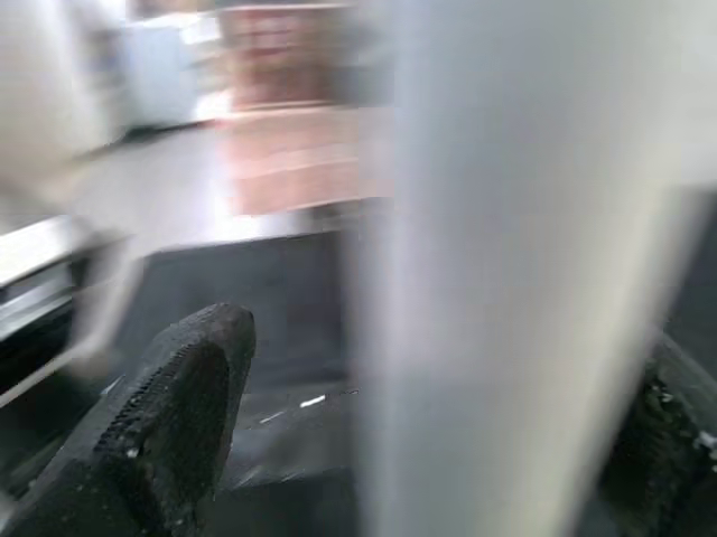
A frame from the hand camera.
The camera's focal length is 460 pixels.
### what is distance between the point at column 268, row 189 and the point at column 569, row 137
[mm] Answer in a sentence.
Measured point to point, the point at column 268, row 189 and the point at column 569, row 137 are 995 mm apart.

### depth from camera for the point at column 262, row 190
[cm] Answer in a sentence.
The distance between the lens and the point at column 262, row 190 is 100.3 cm.

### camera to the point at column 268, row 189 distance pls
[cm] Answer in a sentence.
The distance between the lens and the point at column 268, row 189 is 100.3 cm.

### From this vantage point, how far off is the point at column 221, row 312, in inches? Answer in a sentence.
The z-distance from the camera to the point at column 221, row 312 is 3.1 in.

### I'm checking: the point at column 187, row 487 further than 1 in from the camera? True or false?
True.

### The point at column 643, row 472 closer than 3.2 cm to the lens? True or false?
False.

